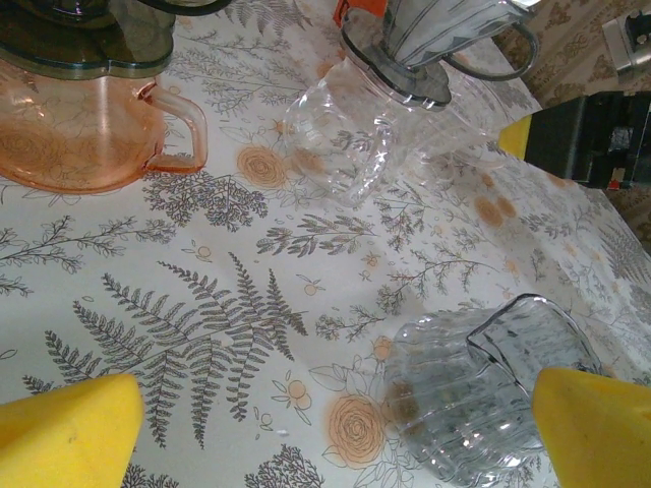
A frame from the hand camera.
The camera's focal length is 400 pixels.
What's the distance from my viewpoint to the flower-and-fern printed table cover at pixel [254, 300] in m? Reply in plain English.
The depth is 0.245 meters.
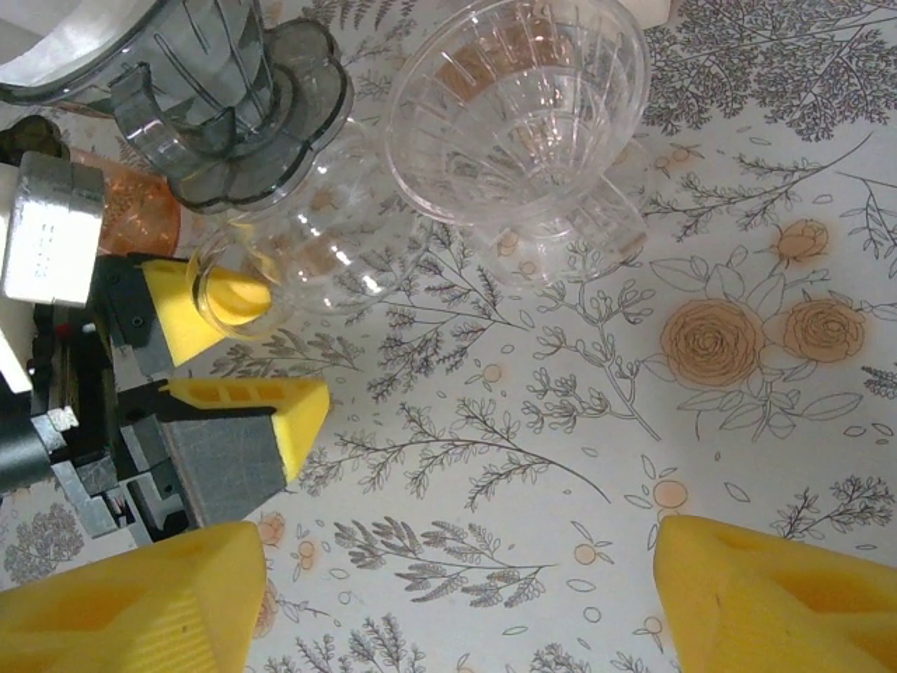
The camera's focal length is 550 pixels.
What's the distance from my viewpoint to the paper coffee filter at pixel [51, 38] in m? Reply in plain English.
The depth is 0.144 meters.
